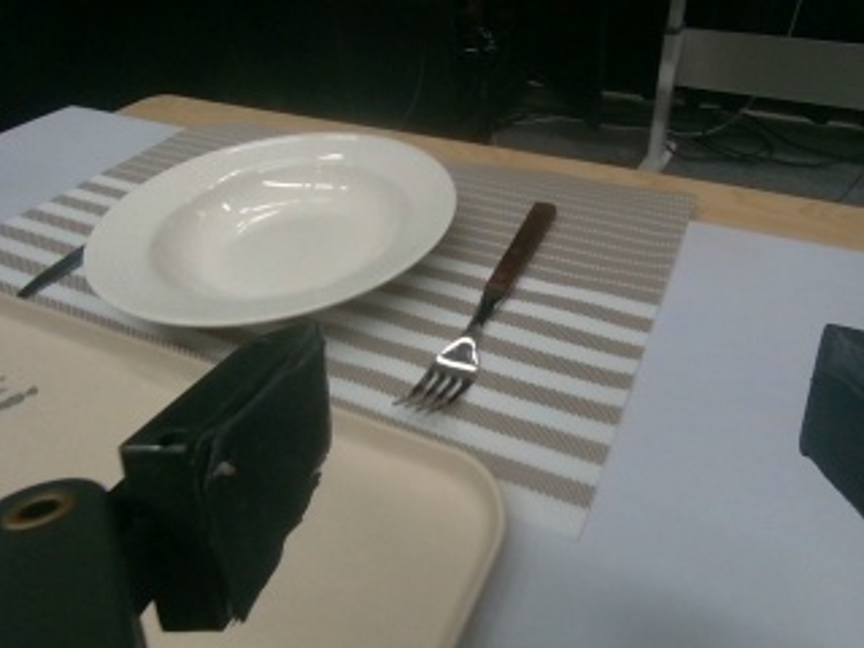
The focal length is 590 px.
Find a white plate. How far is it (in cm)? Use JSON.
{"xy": [263, 233], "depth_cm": 38.3}
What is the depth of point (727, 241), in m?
0.377
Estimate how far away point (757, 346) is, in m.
0.304
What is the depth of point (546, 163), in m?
0.506
